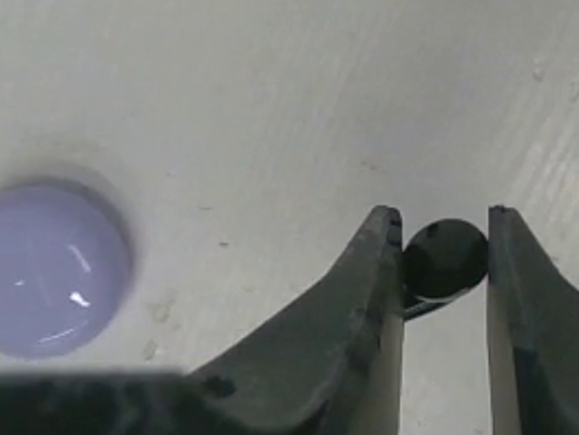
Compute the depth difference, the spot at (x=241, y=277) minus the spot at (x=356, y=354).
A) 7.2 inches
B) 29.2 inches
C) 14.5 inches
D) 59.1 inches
A)
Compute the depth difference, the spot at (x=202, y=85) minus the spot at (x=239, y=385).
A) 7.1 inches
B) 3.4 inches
A)
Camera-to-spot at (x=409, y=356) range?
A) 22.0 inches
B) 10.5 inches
B)
